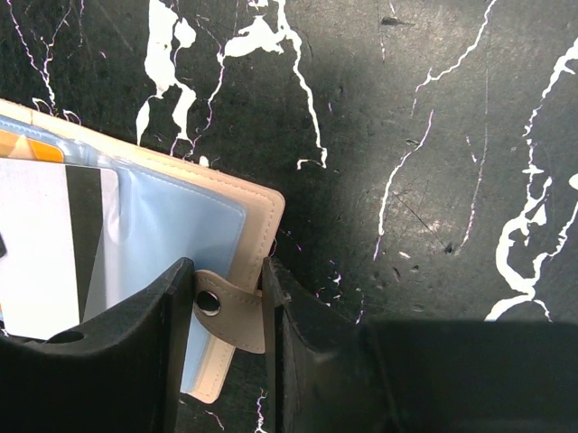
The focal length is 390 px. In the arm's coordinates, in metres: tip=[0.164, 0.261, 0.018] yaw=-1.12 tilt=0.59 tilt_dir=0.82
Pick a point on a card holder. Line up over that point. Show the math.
Card holder: pixel (260, 202)
Where the gripper would land: (226, 266)
Offset right in the image ≈ 0.012 m
Offset up in the image ≈ 0.025 m
Image right, in the arm's axes = (cos(yaw), sin(yaw)) = (cos(-1.12), sin(-1.12)) = (0.436, -0.900)
Image up, in the arm's axes = (-sin(yaw), cos(yaw)) = (0.900, 0.436)
Move = offset right × image right + offset up × image up = 0.012 × (0.436, -0.900) + 0.025 × (0.900, 0.436) = (0.028, 0.000) m
Goal = tip + move = (0.164, 0.261) + (0.028, 0.000) = (0.192, 0.261) m
Length of the move = √(0.028² + 0.000²) = 0.028 m
Lined up already (within 0.02 m)? 0.028 ≥ 0.02, so no
